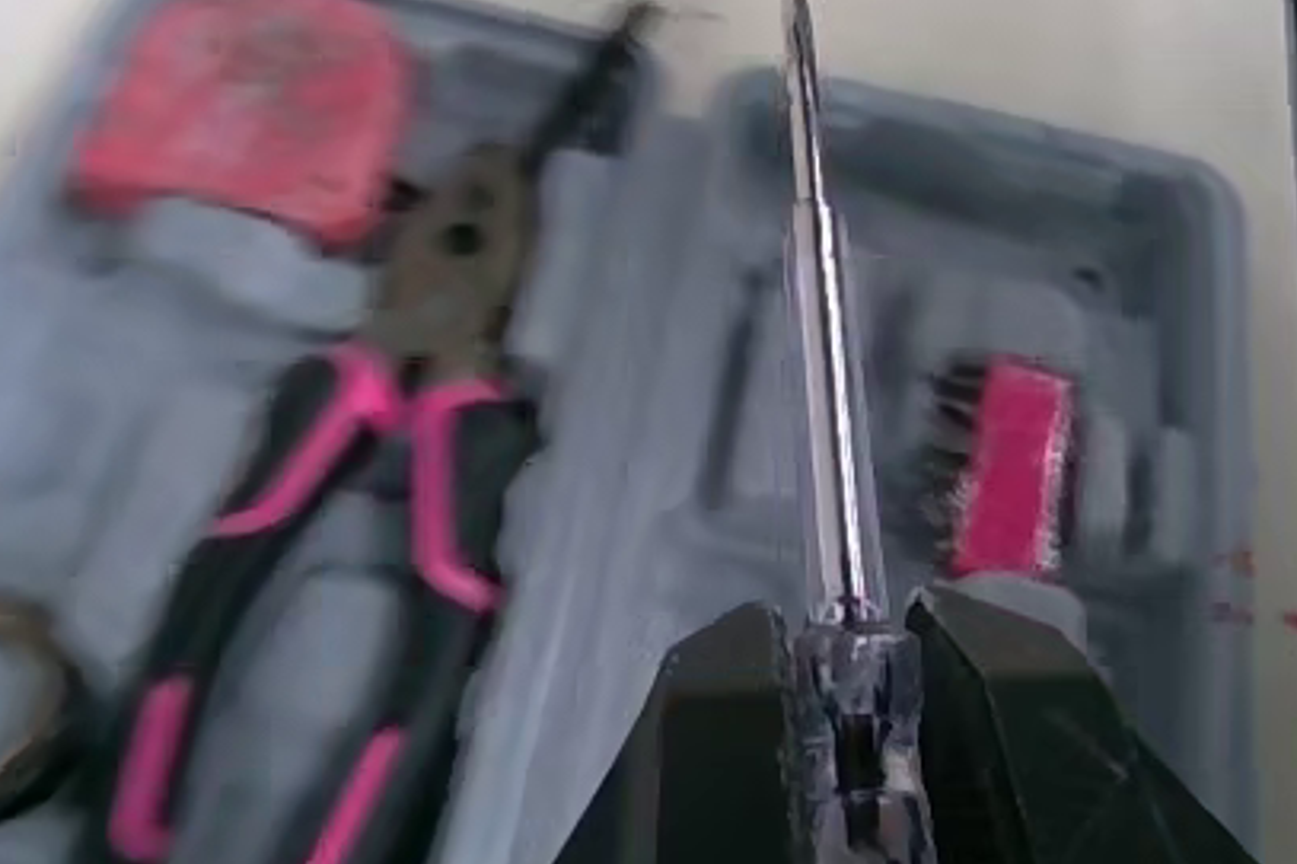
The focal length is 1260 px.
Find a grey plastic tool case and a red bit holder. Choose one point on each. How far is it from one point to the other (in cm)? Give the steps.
Grey plastic tool case: at (68, 368), depth ≈ 22.6 cm
Red bit holder: at (259, 100), depth ≈ 24.5 cm
Difference in the image plane ≈ 6.2 cm
Depth difference = 24.5 - 22.6 = 1.9 cm
Distance = √(difference in the image plane² + depth difference²) = √(6.2² + 1.9²) = 6.5 cm
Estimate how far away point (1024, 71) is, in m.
0.30
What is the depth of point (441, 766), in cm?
20.0
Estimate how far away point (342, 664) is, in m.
0.20
